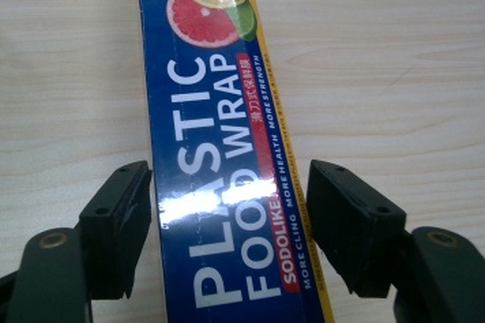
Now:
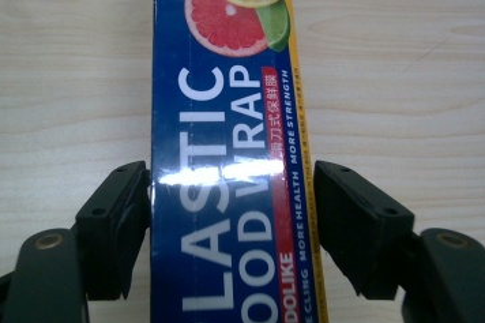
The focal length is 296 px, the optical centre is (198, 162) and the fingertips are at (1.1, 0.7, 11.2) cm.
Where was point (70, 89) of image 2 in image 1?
[70, 130]
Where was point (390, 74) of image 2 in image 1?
[366, 99]
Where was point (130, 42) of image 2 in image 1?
[124, 85]
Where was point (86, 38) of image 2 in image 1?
[84, 83]
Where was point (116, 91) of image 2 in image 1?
[113, 130]
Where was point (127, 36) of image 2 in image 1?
[121, 79]
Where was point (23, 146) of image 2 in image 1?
[28, 186]
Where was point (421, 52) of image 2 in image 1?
[393, 77]
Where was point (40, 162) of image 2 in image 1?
[43, 201]
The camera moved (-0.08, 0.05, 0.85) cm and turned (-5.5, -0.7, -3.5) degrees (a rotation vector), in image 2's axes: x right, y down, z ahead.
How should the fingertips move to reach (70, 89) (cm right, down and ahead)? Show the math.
Match in image 1: (70, 130)
Lens distortion: small
Without the rotation = (70, 130) rotated by (5.5, 0.7, 3.5) degrees = (75, 93)
Disparity in x = 75 - 70 = 5 px, too small to triangulate
Depth ~ 14.0 cm
Right of the camera = (x - centre x) * depth / focal length = (70 - 198) * 14.0 / 296 = -6.1 cm
Down from the camera = (y - centre y) * depth / focal length = (89 - 162) * 14.0 / 296 = -3.5 cm
From the fingertips = (right, down, depth) - fingertips = (-6.1, -3.5, 14.0) - (1.1, 0.7, 11.2) = (-7.2, -4.2, 2.8) cm
Between the fingers? no
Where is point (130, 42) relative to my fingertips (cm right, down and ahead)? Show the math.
Match in image 1: (124, 85)
Lens distortion: small
Without the rotation = (124, 85) rotated by (5.5, 0.7, 3.5) degrees = (131, 50)
Disparity in y = 50 - 42 = 8 px, too small to triangulate
Depth ~ 15.1 cm
Right of the camera = (x - centre x) * depth / focal length = (130 - 198) * 15.1 / 296 = -3.5 cm
Down from the camera = (y - centre y) * depth / focal length = (42 - 162) * 15.1 / 296 = -6.1 cm
From the fingertips = (right, down, depth) - fingertips = (-3.5, -6.1, 15.1) - (1.1, 0.7, 11.2) = (-4.6, -6.8, 3.9) cm
Between the fingers? no
